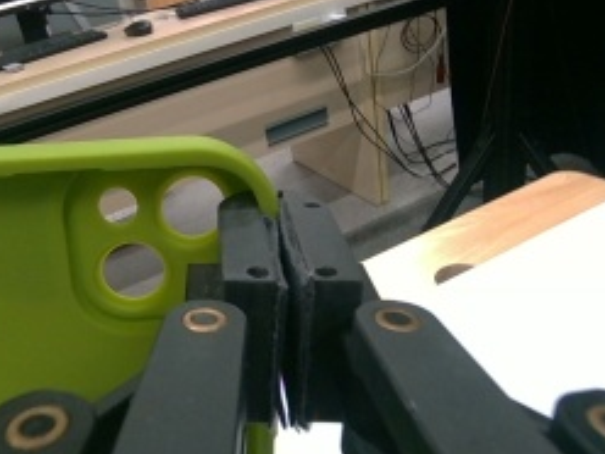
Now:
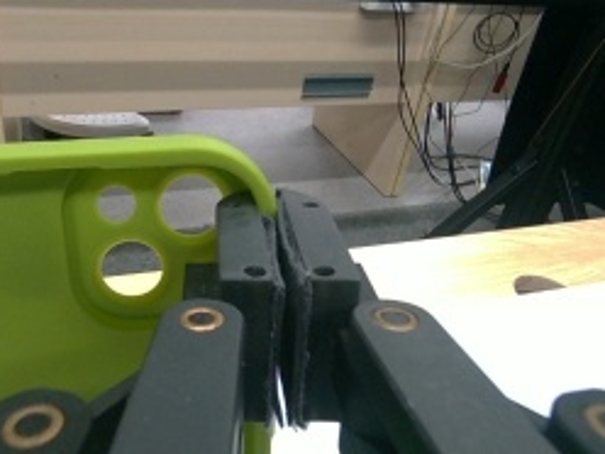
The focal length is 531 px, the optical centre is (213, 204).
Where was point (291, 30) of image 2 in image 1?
[239, 93]
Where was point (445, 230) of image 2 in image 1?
[437, 219]
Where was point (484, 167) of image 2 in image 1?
[456, 150]
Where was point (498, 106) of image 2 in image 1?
[445, 94]
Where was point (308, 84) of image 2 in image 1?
[270, 132]
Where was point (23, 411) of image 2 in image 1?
on the gripper
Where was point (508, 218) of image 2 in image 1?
[491, 190]
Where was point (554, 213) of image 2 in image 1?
[529, 173]
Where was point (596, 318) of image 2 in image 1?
[494, 287]
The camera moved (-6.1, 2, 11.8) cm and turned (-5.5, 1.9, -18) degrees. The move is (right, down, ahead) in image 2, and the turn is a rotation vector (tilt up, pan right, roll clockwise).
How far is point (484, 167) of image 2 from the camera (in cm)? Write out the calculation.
Same point in image 1: (456, 150)
Lens distortion: small
Corrected for the turn = (456, 150) rotated by (5.5, -1.9, 18) degrees = (450, 175)
Shift in x = 450 − 484 = -34 px
Pixels from centre = 450 − 213 = 237 px
Depth = (focal length × move right − pixels from centre × move ahead) ÷ shift = (531 × (-6.1) − 237 × 11.8) ÷ (-34) = (-3239.1 − 2796.6) ÷ (-34) = -6035.7 ÷ (-34) = 177.5 cm
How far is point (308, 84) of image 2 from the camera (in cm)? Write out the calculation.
Same point in image 1: (270, 132)
Lens distortion: small
Corrected for the turn = (270, 132) rotated by (5.5, -1.9, 18) degrees = (281, 99)
Shift in x = 281 − 308 = -27 px
Pixels from centre = 281 − 213 = 68 px
Depth = (focal length × move right − pixels from centre × move ahead) ÷ shift = (531 × (-6.1) − 68 × 11.8) ÷ (-27) = (-3239.1 − 802.4) ÷ (-27) = -4041.5 ÷ (-27) = 149.7 cm
